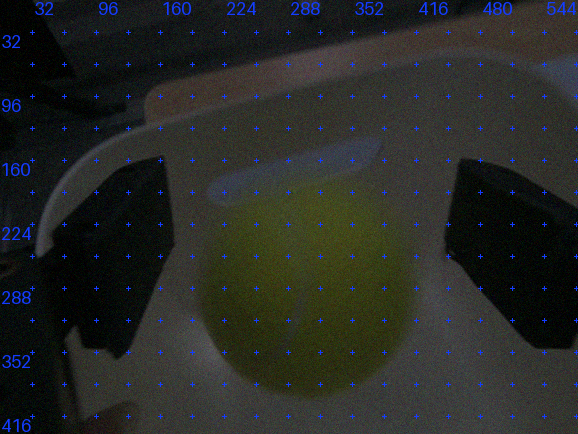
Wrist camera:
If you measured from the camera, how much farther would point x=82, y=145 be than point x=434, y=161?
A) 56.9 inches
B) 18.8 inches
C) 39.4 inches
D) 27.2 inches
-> C)
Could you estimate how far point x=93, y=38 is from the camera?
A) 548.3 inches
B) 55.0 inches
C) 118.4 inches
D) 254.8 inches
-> B)
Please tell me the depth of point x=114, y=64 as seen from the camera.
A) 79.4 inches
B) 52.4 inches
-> B)
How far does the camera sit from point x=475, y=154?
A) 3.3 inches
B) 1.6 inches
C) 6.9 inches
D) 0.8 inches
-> C)
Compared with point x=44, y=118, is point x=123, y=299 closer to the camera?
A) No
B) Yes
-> B)
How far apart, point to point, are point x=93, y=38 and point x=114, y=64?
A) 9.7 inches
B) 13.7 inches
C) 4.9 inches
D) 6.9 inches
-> D)
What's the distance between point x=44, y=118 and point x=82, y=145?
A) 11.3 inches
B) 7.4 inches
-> B)
